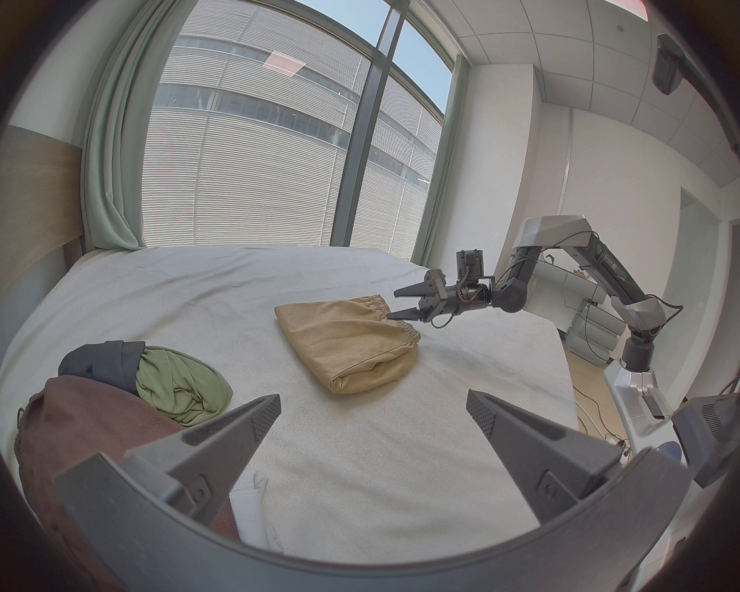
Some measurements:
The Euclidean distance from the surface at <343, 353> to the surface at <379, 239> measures 1.599m.
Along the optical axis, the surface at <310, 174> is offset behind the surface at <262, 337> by 0.860m.
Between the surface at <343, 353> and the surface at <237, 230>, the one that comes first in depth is the surface at <343, 353>.
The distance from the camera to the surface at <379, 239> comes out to 1.778m.
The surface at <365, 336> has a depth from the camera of 0.361m.
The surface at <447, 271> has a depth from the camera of 2.042m.
